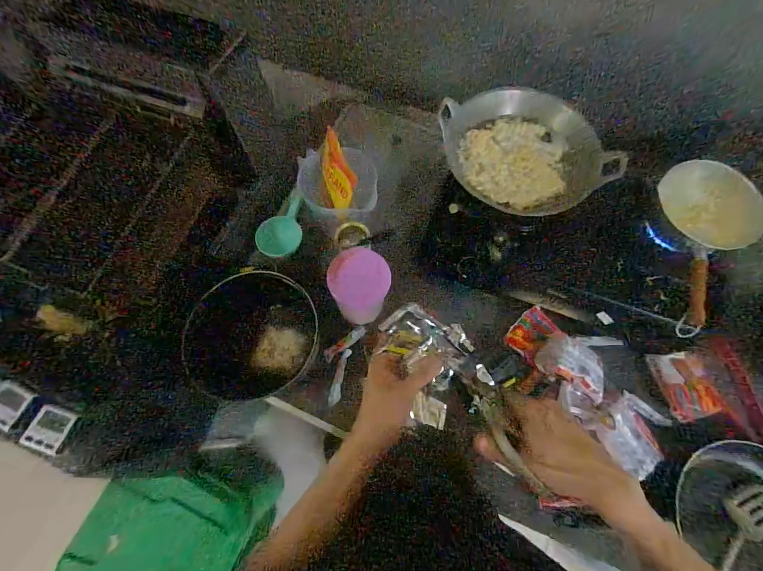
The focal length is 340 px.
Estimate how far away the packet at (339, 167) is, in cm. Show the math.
Opposite edges: (325, 132), (350, 206)
Actual size ~ 14.4 cm
Apparent size = sqrt((350 - 325)**2 + (206 - 132)**2) = 78 px
Depth = focal length * actual size / apparent size = 340 * 14.4 / 78 = 62.8 cm
